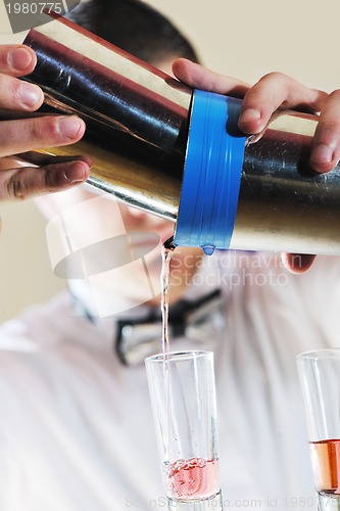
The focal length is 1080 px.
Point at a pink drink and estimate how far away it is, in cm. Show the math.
Location: (193, 478)
Endpoints: (166, 481), (219, 475)
Span in pixels = sqrt((219 - 166)**2 + (481 - 475)**2) = 53 px
True span ~ 2.9 cm
Depth = focal length * true span / span in pixels = 1080 * 2.9 / 53 = 59.1 cm
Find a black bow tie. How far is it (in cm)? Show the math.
Location: (179, 326)
Endpoints: (116, 347), (220, 307)
Span in pixels = sqrt((220 - 116)**2 + (347 - 307)**2) = 111 px
True span ~ 12.3 cm
Depth = focal length * true span / span in pixels = 1080 * 12.3 / 111 = 119.7 cm
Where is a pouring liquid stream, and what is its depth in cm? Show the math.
Location: (164, 294)
Endpoints: (165, 368), (168, 238)
Span in pixels = sqrt((168 - 165)**2 + (368 - 238)**2) = 130 px
True span ~ 7.5 cm
Depth = focal length * true span / span in pixels = 1080 * 7.5 / 130 = 62.3 cm
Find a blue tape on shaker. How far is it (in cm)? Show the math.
Location: (210, 174)
Endpoints: (204, 249), (219, 94)
Span in pixels = sqrt((219 - 204)**2 + (249 - 94)**2) = 156 px
True span ~ 8.3 cm
Depth = focal length * true span / span in pixels = 1080 * 8.3 / 156 = 57.5 cm
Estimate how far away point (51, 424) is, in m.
1.189
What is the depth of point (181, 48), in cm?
106.2
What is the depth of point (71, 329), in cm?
126.6
